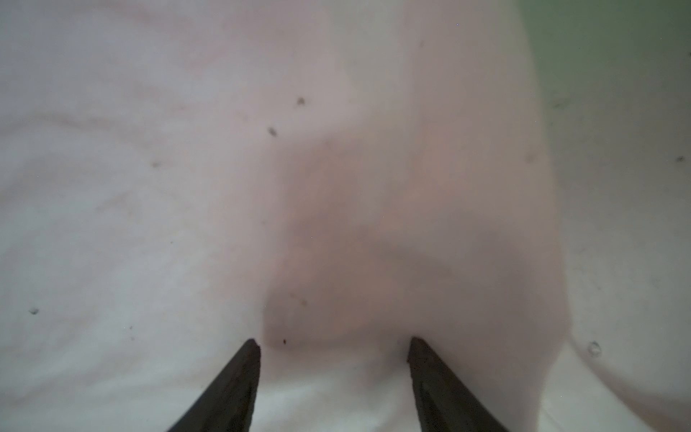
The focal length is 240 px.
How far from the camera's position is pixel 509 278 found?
97mm

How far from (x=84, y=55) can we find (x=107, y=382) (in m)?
0.140

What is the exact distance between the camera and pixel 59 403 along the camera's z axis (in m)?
0.118

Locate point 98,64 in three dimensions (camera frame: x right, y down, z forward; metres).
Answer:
(-0.101, -0.061, 0.105)

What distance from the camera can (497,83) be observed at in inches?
3.64

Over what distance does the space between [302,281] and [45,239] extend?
4.78 inches

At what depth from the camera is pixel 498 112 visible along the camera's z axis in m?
0.093

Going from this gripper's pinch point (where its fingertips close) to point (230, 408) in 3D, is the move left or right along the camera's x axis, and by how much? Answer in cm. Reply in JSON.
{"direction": "left", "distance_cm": 2.8}

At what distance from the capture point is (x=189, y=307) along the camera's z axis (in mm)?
109

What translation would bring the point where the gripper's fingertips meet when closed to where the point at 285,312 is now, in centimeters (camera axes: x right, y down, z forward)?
(-2.0, -1.0, 1.2)

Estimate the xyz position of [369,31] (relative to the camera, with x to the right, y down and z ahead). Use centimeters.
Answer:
(1.4, -6.7, 9.5)

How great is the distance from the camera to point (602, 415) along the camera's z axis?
0.097m

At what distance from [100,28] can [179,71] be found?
1.56 inches

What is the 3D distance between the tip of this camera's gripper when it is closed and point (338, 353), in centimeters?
1.3

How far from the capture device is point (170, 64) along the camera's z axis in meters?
0.102

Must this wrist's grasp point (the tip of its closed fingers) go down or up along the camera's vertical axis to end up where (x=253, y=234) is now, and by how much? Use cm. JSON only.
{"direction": "up", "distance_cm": 4.2}

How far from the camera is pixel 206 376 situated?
11.1 centimetres

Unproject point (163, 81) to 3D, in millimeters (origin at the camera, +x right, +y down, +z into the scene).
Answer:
(-72, -53, 103)

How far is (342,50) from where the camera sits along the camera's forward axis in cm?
9.6

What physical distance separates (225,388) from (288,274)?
44 millimetres

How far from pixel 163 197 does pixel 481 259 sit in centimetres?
13.6

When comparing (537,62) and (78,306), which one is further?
(78,306)

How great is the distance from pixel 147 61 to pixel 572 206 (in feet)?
0.591
